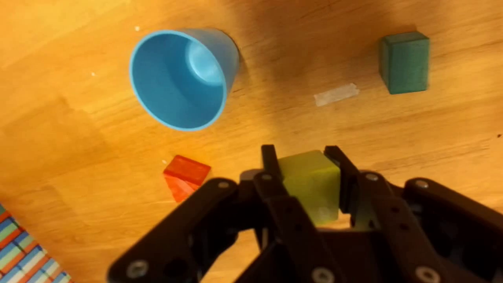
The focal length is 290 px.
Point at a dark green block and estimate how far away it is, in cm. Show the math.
Location: (408, 65)
Edges: (379, 63), (428, 63)
Size in pixels = 428 - 379 = 49 px
True size ≈ 4.1 cm
Depth = focal length · true size / size in pixels = 290 · 4.1 / 49 = 24.3 cm
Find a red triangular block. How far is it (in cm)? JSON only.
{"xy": [187, 173], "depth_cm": 37.6}
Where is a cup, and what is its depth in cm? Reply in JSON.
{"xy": [223, 49], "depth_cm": 26.7}
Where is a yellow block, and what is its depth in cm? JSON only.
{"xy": [314, 188], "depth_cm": 14.1}
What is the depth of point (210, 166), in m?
0.388
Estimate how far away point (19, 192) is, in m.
0.506
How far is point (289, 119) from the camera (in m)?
0.332
